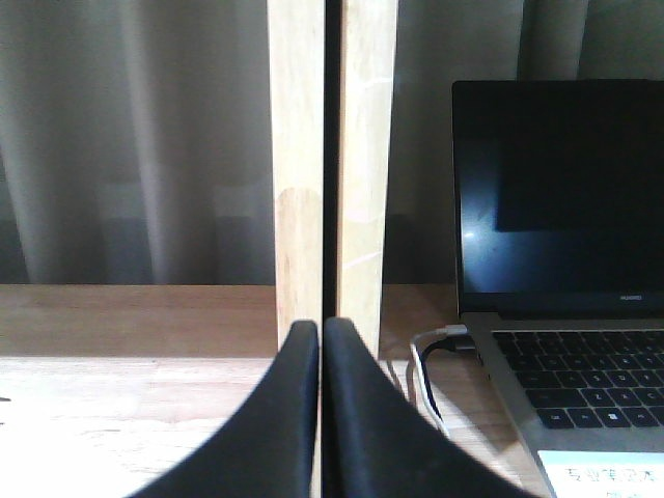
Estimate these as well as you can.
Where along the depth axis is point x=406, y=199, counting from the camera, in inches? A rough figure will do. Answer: 22 inches.
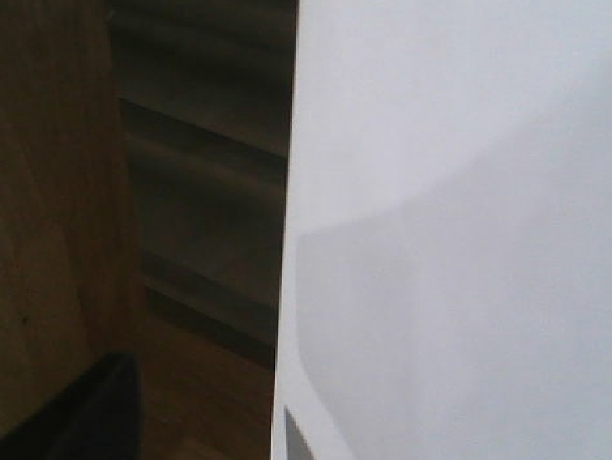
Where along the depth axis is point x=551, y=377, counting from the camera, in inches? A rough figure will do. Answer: 4 inches.
